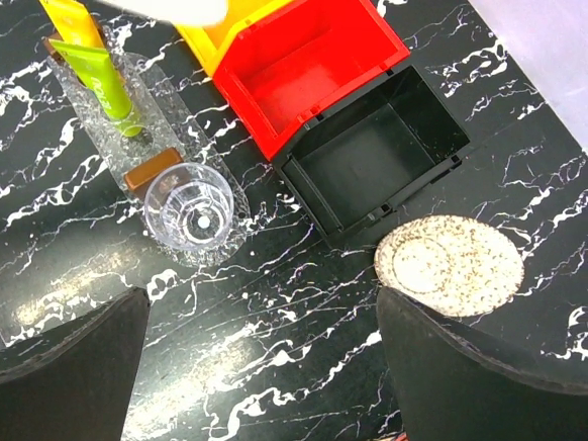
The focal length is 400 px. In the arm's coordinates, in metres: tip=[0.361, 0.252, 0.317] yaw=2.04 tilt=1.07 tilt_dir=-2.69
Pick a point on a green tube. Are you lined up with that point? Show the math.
Green tube: pixel (90, 63)
Where the gripper would land if lowered vertically: (259, 316)
Gap right in the image ≈ -0.142 m
Gap up in the image ≈ 0.204 m
Image right, in the arm's axes = (cos(yaw), sin(yaw)) = (cos(2.04), sin(2.04)) = (-0.452, 0.892)
Image up, in the arm's axes = (-sin(yaw), cos(yaw)) = (-0.892, -0.452)
Move = gap right * image right + gap up * image up = -0.142 * (-0.452, 0.892) + 0.204 * (-0.892, -0.452) = (-0.118, -0.219) m
Goal = tip + move = (0.361, 0.252) + (-0.118, -0.219) = (0.243, 0.033) m
Length of the move = sqrt((-0.118)^2 + (-0.219)^2) = 0.249 m
Lined up (within 0.02 m)? 0.249 >= 0.02, so no
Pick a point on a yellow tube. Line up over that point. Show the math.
Yellow tube: pixel (75, 24)
Where the gripper would land if lowered vertically: (259, 316)
Gap right in the image ≈ -0.161 m
Gap up in the image ≈ 0.246 m
Image right, in the arm's axes = (cos(yaw), sin(yaw)) = (cos(2.04), sin(2.04)) = (-0.452, 0.892)
Image up, in the arm's axes = (-sin(yaw), cos(yaw)) = (-0.892, -0.452)
Move = gap right * image right + gap up * image up = -0.161 * (-0.452, 0.892) + 0.246 * (-0.892, -0.452) = (-0.147, -0.255) m
Goal = tip + move = (0.361, 0.252) + (-0.147, -0.255) = (0.214, -0.003) m
Length of the move = sqrt((-0.147)^2 + (-0.255)^2) = 0.294 m
Already lined up (within 0.02 m)? 0.294 >= 0.02, so no
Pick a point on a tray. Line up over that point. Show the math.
Tray: pixel (297, 61)
Where the gripper would land if lowered vertically: (259, 316)
Gap right in the image ≈ 0.046 m
Gap up in the image ≈ 0.313 m
Image right, in the arm's axes = (cos(yaw), sin(yaw)) = (cos(2.04), sin(2.04)) = (-0.452, 0.892)
Image up, in the arm's axes = (-sin(yaw), cos(yaw)) = (-0.892, -0.452)
Move = gap right * image right + gap up * image up = 0.046 * (-0.452, 0.892) + 0.313 * (-0.892, -0.452) = (-0.300, -0.100) m
Goal = tip + move = (0.361, 0.252) + (-0.300, -0.100) = (0.061, 0.152) m
Length of the move = sqrt((-0.300)^2 + (-0.100)^2) = 0.316 m
Already lined up (within 0.02 m)? 0.316 >= 0.02, so no
